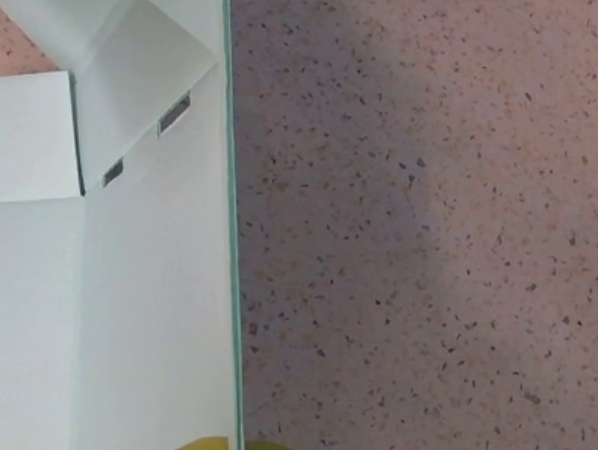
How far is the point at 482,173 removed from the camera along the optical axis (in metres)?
0.277

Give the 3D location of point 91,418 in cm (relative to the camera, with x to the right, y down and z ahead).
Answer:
(-6.6, 6.1, 17.9)

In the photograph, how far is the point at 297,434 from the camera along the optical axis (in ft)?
0.728

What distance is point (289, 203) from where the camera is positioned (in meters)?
0.247

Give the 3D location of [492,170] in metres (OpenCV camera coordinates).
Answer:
(0.086, -0.024, 0.279)

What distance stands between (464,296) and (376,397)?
5.9cm

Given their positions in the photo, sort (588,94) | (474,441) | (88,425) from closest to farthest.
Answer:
(88,425) → (474,441) → (588,94)

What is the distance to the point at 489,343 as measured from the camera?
0.836 feet

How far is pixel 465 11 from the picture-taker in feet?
0.986

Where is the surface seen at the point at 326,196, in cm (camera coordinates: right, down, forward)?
(1.1, -1.2, 25.3)

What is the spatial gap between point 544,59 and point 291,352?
0.634 feet

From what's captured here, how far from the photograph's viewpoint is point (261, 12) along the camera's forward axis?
0.881ft

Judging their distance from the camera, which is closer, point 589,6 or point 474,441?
point 474,441

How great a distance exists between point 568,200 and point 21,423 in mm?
250

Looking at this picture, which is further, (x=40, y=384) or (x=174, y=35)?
(x=40, y=384)

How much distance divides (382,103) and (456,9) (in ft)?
0.224

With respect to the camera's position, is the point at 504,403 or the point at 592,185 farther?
the point at 592,185

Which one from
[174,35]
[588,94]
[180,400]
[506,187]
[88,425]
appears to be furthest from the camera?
[588,94]

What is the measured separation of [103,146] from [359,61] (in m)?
0.130

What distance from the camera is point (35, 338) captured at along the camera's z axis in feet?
0.649

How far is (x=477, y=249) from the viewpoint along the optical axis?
266 mm

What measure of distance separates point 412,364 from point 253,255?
7.8cm

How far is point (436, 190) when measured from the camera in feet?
0.880
